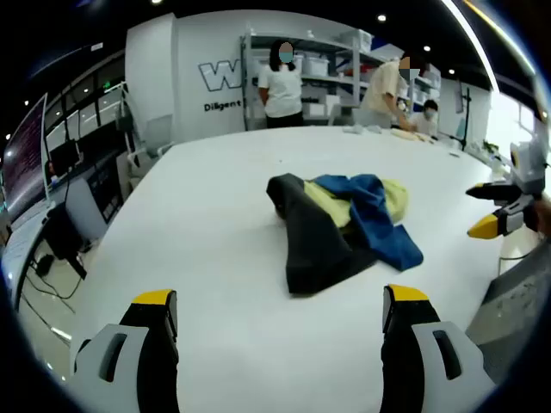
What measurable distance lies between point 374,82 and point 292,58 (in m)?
0.778

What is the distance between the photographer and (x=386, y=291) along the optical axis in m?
0.086

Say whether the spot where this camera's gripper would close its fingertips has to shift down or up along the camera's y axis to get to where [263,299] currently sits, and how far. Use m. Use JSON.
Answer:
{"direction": "down", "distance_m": 0.055}

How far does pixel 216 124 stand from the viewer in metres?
2.344

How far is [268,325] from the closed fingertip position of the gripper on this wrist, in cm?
8.2

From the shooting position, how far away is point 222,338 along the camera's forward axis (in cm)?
14.5

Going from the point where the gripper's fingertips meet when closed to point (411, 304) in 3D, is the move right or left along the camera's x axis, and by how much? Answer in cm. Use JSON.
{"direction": "right", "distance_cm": 6.8}

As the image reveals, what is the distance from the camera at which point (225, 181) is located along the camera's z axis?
0.446 m

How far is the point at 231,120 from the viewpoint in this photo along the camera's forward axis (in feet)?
7.828

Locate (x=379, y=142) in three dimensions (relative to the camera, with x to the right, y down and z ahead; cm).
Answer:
(52.7, -33.8, 82.3)

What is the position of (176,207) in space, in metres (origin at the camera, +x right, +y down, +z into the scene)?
(-0.221, 0.003, 0.350)

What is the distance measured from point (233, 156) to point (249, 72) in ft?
5.511

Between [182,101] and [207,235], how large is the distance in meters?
2.585

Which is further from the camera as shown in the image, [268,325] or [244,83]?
[244,83]

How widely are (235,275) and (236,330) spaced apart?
0.075 meters

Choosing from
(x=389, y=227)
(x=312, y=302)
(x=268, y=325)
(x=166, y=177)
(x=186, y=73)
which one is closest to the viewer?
(x=268, y=325)

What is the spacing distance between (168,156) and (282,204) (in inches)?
29.21

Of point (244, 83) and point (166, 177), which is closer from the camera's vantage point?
point (166, 177)

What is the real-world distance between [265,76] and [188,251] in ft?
5.530

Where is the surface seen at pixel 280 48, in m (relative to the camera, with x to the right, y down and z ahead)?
(0.007, -1.446, 1.214)

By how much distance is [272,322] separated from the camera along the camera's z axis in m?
0.163

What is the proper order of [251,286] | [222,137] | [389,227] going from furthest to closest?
[222,137] > [389,227] > [251,286]

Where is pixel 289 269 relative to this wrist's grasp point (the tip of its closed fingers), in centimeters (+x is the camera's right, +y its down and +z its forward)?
(1.4, 2.0, 6.9)

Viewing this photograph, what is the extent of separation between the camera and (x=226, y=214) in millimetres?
325

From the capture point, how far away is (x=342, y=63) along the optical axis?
231.6 centimetres

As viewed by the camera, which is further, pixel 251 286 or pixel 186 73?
pixel 186 73

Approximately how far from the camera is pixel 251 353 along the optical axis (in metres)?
0.133
